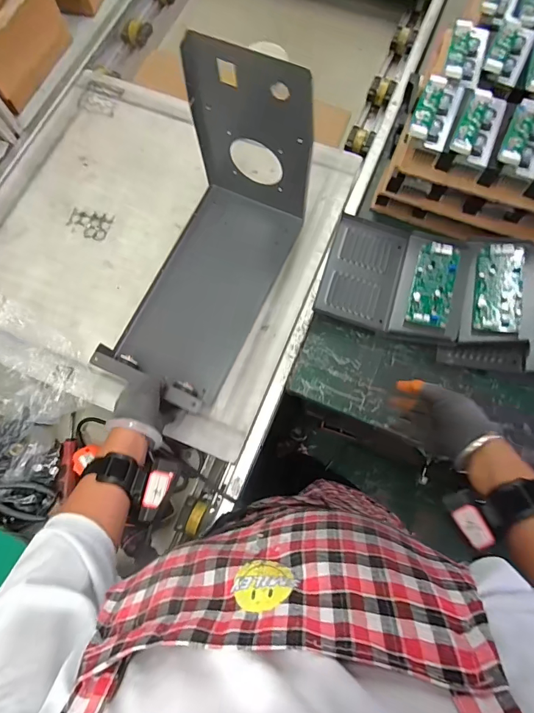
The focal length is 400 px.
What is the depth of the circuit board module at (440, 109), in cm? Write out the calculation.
Edges: (447, 80), (423, 147)
Real span ≈ 10.2 cm
Span in pixels = √((447 - 423)² + (147 - 80)²) = 71 px
Depth = focal length · real span / span in pixels = 400 · 10.2 / 71 = 57.5 cm
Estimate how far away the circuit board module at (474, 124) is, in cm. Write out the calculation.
Edges: (490, 92), (464, 165)
Real span ≈ 10.8 cm
Span in pixels = √((490 - 464)² + (165 - 92)²) = 77 px
Depth = focal length · real span / span in pixels = 400 · 10.8 / 77 = 56.1 cm
